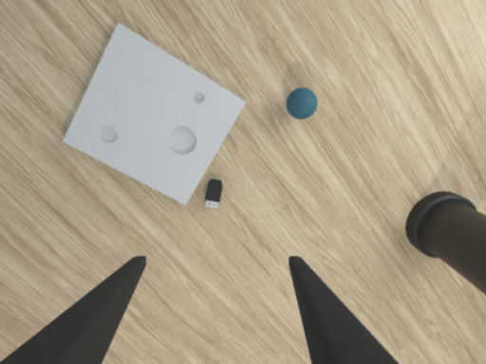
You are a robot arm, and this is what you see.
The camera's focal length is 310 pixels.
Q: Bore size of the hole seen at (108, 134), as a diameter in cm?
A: About 2.0cm
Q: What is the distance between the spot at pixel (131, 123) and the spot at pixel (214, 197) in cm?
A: About 12.6cm
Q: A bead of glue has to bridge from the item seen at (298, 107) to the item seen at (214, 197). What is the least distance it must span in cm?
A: About 11.2cm
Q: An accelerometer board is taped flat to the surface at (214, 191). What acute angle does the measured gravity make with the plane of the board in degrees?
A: About 90°
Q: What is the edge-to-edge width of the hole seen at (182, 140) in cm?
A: About 3.3cm
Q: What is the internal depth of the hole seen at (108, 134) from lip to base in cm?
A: About 0.4cm
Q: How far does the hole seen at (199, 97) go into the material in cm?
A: About 0.4cm
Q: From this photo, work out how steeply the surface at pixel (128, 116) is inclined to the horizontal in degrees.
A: About 0°
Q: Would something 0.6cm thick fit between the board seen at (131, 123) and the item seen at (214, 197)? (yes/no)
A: Yes
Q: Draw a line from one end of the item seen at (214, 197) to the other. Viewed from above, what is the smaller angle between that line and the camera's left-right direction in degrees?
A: About 78°
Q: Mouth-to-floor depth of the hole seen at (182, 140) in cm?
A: About 0.5cm
